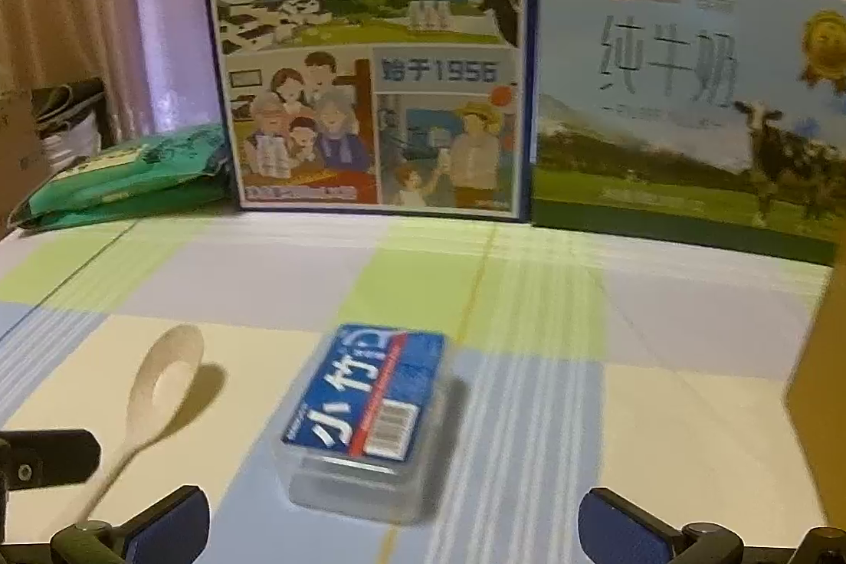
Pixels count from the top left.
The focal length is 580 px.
### Suppose the robot spins its wrist half a turn around the camera's viewing axis. Would the spoon at (171, 365) then appear right or left of the blue label at (366, 397)?
right

### From this camera angle, which side of the blue label at (366, 397) should you search to find the spoon at (171, 365): left or right?
left

